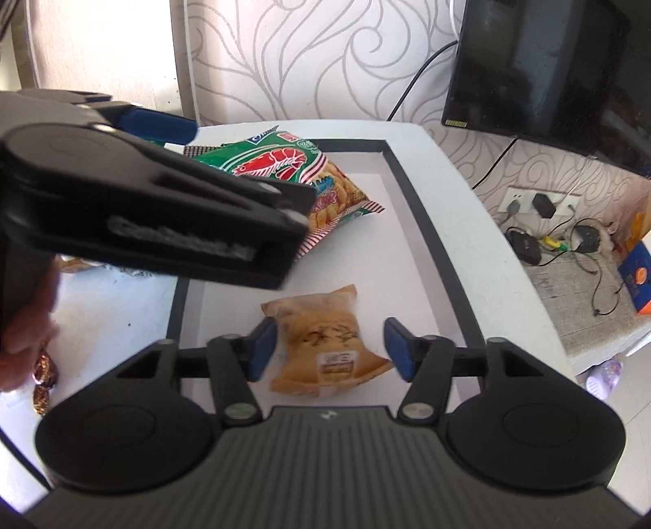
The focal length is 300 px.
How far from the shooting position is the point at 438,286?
0.20 metres

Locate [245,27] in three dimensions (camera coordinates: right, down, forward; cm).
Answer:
(-14.3, -37.5, 39.1)

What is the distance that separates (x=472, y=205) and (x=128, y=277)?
0.35 metres

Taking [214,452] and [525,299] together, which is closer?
[214,452]

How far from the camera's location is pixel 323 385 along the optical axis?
0.427 feet

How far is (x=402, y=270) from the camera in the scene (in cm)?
23.3

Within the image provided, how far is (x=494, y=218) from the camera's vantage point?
770 mm

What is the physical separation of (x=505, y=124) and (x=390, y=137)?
0.27m

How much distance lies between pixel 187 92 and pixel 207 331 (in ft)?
1.49

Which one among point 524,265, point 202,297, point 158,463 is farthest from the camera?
point 524,265

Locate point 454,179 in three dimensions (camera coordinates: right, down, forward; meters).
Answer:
(0.150, -0.084, 0.337)

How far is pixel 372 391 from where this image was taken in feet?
0.54

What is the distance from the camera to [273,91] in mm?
490

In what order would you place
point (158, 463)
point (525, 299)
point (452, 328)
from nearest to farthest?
point (158, 463) → point (452, 328) → point (525, 299)

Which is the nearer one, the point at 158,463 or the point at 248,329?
the point at 158,463

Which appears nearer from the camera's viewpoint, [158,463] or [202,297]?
[158,463]

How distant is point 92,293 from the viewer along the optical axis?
0.20m

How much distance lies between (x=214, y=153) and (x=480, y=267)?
0.786ft

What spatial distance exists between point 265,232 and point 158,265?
0.03 metres

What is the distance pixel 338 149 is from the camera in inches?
11.89

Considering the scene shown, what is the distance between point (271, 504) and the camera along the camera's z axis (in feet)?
0.11

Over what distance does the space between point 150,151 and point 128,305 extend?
0.576 ft

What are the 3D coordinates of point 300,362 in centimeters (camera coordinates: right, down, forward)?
(-1.4, 5.3, 13.5)
